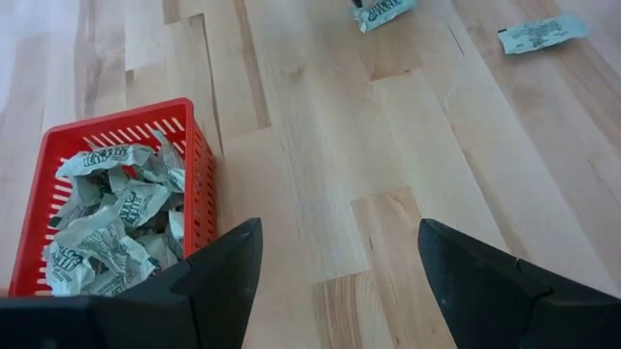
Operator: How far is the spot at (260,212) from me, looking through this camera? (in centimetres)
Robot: 23.3 cm
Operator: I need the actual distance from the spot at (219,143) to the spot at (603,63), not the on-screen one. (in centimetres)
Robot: 29.6 cm
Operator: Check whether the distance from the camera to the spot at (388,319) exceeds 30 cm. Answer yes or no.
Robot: no
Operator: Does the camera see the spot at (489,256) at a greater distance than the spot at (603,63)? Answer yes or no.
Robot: no
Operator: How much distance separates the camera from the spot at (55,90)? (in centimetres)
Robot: 31.3 cm
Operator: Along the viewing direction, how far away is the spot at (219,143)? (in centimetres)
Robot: 26.0 cm
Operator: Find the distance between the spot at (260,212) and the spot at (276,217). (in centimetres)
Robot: 1.3 cm
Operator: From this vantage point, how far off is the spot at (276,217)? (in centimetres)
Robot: 23.0 cm
